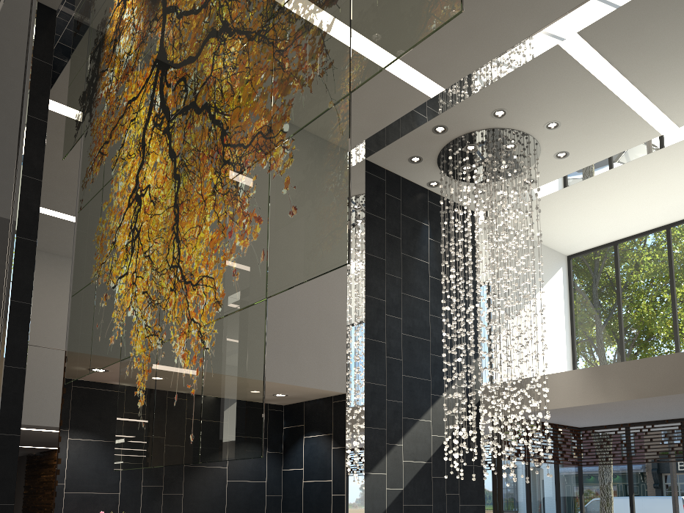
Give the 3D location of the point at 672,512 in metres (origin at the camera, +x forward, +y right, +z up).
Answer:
(8.93, 5.03, -3.80)

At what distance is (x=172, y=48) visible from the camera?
11.5 ft

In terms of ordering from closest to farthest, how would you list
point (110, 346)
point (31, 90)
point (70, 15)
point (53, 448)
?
1. point (110, 346)
2. point (53, 448)
3. point (31, 90)
4. point (70, 15)

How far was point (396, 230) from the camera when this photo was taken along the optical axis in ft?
28.9

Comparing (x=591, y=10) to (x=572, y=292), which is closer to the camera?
(x=591, y=10)

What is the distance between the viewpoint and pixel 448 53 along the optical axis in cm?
693

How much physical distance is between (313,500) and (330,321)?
2208 mm

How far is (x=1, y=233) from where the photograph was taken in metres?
1.30

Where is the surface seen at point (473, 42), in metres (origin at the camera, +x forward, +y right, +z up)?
(6.77, 1.29, 2.02)

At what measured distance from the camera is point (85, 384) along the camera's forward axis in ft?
22.2

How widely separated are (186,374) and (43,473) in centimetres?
328

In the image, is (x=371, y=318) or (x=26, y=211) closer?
(x=26, y=211)

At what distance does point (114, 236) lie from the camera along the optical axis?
367 cm

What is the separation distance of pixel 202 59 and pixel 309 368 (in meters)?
4.52

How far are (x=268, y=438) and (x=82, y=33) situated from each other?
4980 mm

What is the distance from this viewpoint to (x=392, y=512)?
24.0 ft

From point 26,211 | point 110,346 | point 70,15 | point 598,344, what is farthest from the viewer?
point 598,344

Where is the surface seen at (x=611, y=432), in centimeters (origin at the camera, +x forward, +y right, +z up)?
(1004, 447, -285)

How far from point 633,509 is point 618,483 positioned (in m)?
0.49

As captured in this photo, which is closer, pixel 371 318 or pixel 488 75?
pixel 488 75

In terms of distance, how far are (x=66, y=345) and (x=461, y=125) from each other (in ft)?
16.8

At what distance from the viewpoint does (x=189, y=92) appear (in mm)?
3220

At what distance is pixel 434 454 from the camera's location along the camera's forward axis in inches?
318
